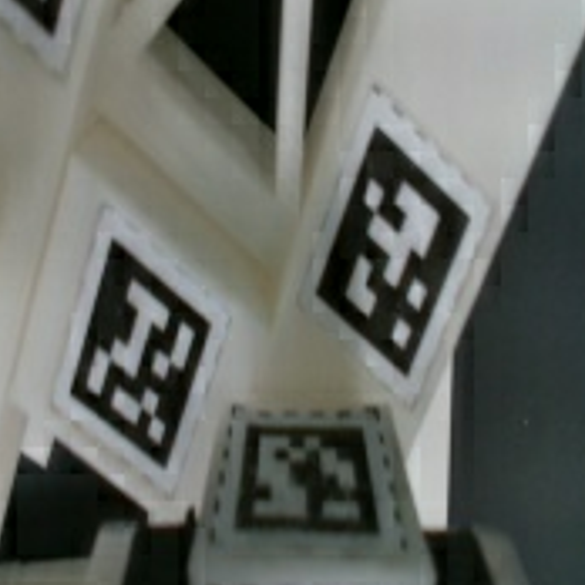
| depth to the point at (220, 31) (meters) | 0.18 |
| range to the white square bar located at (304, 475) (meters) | 0.07 |
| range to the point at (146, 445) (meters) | 0.10 |
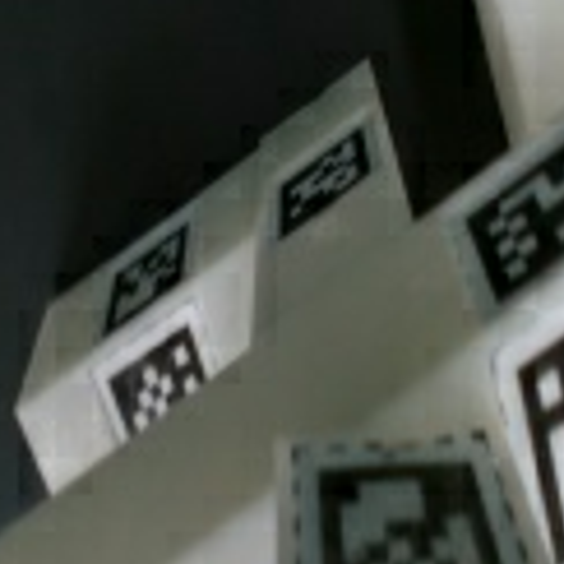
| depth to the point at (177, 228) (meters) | 0.19 |
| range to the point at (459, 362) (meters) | 0.10 |
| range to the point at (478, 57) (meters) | 0.19 |
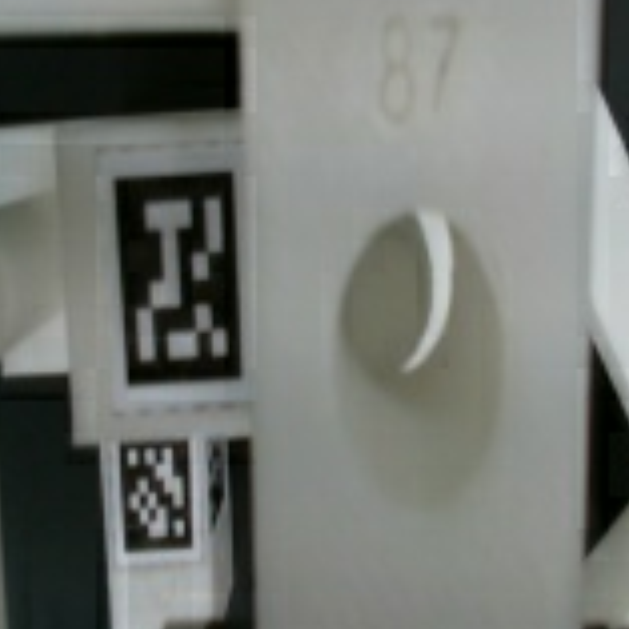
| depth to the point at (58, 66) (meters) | 0.21 |
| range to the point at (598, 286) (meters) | 0.17 |
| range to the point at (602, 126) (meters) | 0.16 |
